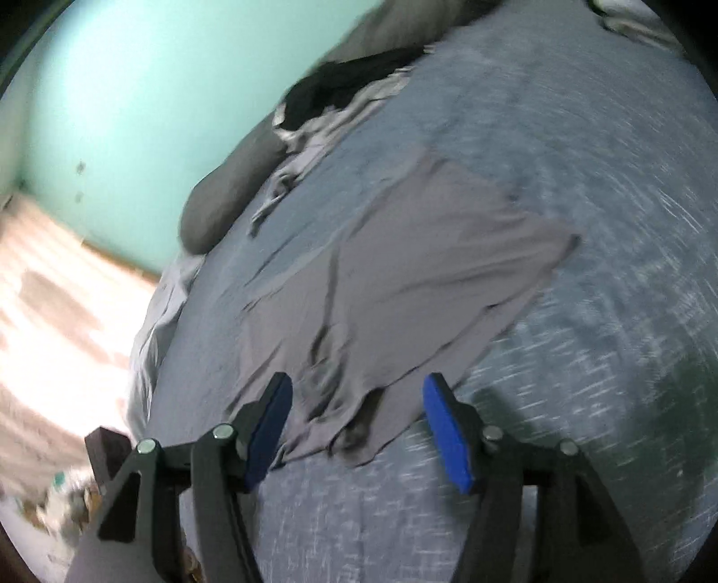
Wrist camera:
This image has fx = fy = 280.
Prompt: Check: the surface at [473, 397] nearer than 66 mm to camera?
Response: Nope.

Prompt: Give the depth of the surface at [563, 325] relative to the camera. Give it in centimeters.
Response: 12.0 cm.

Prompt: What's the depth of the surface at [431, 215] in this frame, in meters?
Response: 0.235 m.

